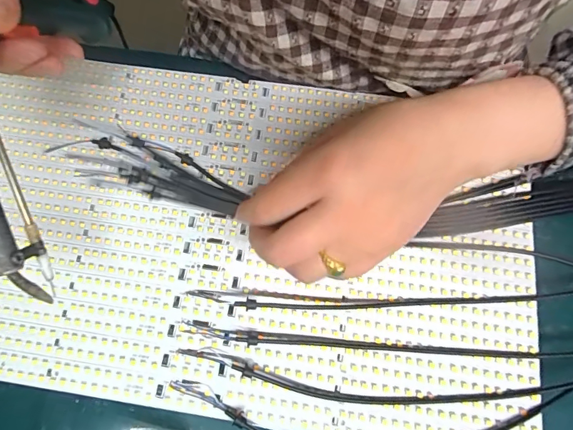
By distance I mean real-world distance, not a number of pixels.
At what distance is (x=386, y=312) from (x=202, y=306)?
11.8 centimetres

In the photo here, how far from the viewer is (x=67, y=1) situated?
0.242 m

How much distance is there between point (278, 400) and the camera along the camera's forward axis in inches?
9.93

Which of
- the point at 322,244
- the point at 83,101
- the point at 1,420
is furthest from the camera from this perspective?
the point at 83,101

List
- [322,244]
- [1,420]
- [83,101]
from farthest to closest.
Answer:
[83,101]
[1,420]
[322,244]

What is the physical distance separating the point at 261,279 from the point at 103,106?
175 millimetres

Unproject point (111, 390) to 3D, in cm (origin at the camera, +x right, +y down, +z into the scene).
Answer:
(-10.8, 10.8, 24.4)

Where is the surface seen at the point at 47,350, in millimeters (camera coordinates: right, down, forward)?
(-152, 86, 245)

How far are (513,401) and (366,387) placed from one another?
0.281 ft

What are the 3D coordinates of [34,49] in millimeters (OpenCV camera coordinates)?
(-139, -91, 211)

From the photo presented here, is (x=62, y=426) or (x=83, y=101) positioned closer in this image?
(x=62, y=426)

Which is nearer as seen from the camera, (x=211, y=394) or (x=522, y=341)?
(x=211, y=394)

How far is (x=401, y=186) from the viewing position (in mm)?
218

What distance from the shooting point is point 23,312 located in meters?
0.249

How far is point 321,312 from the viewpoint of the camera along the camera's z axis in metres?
0.269

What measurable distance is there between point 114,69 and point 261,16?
5.49 inches

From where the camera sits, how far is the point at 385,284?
278 mm

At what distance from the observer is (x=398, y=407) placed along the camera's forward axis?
0.259 meters

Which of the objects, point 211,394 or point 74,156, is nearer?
point 211,394

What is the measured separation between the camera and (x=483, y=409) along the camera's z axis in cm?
26.2

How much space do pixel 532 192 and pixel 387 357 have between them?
0.153m

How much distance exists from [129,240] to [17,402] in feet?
0.421

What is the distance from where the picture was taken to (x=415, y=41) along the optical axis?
0.703 ft
